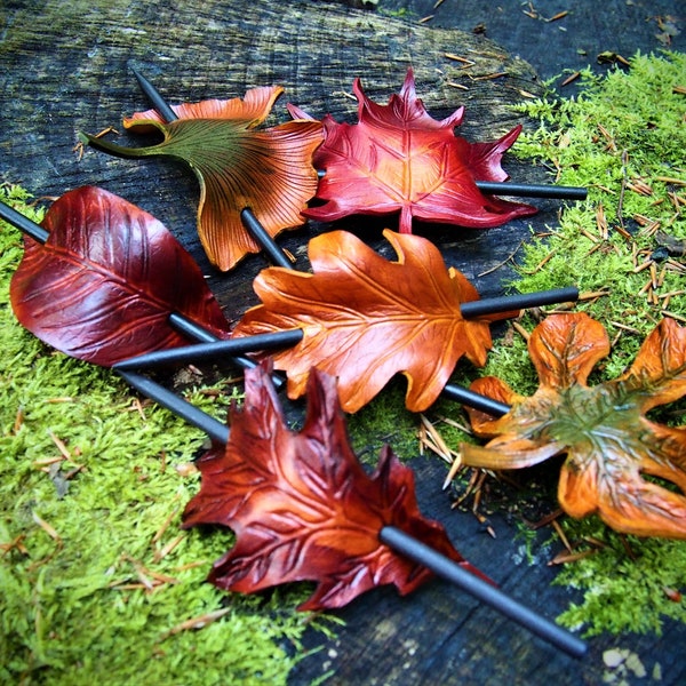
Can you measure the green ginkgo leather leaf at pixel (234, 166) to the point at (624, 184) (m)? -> 0.166 m
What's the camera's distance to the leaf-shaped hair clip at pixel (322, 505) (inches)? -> 11.2 in
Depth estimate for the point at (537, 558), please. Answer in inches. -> 12.0 in
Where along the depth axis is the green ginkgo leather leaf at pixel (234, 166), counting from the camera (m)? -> 0.375 m
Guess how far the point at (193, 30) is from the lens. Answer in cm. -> 45.0 cm
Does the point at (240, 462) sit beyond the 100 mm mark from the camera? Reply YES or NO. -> YES
